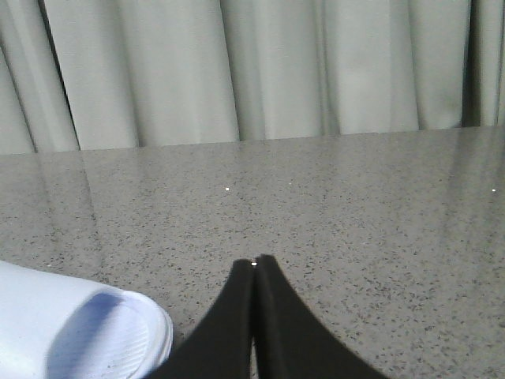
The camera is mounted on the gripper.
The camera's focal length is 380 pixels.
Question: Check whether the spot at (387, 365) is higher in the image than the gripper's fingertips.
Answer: no

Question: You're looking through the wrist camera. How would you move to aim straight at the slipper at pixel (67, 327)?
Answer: left 3.7 inches / down 2.5 inches

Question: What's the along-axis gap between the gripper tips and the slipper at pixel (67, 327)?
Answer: 2.3 inches

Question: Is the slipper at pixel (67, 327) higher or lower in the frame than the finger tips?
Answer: lower

